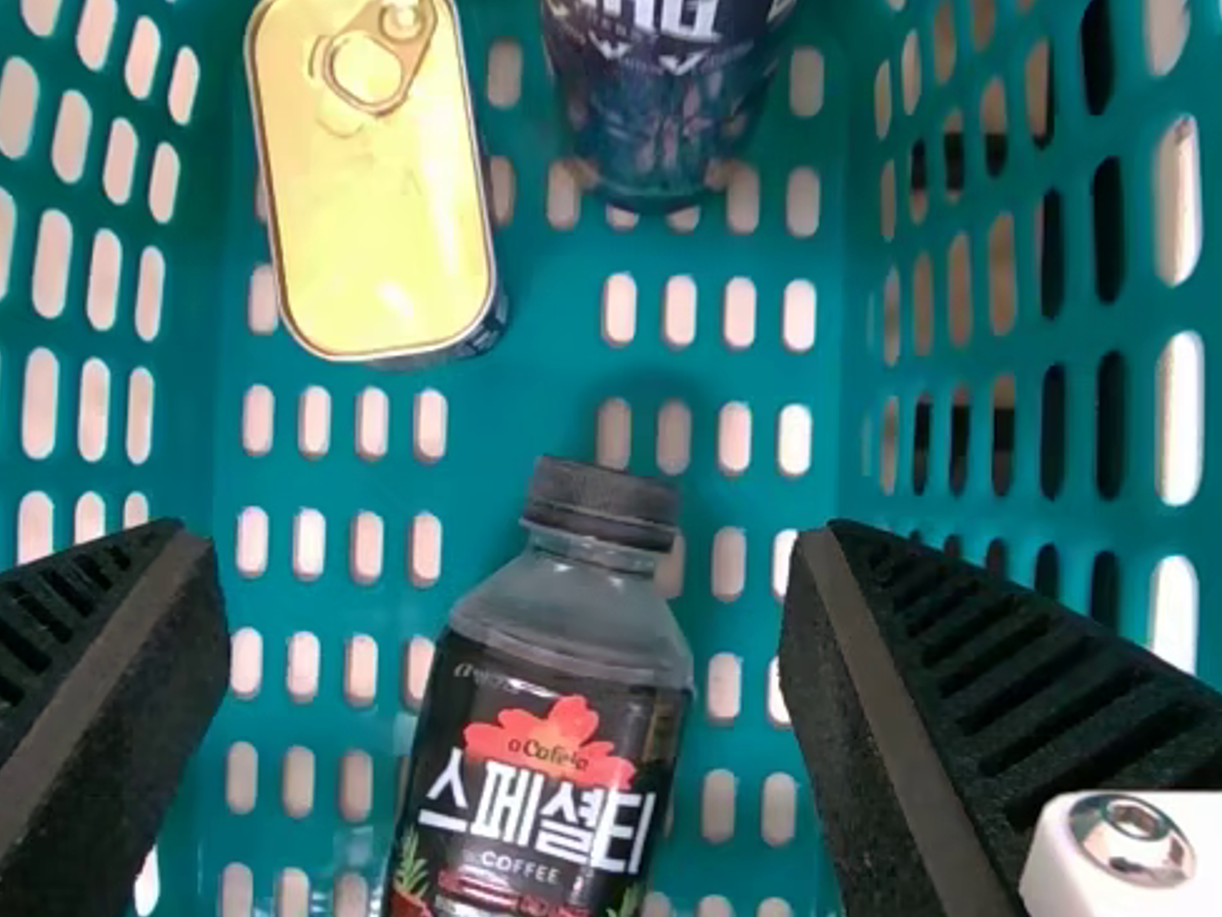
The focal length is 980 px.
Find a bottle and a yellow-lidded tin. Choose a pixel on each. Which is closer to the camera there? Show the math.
Bottle: pixel (532, 818), depth: about 22.4 cm
Yellow-lidded tin: pixel (374, 161), depth: about 24.7 cm
Comparison: 22.4 < 24.7
Answer: bottle
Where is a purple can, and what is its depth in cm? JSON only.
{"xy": [679, 38], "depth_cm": 17.5}
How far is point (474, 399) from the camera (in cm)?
29.8
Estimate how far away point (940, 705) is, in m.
0.088
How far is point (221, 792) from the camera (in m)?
0.299
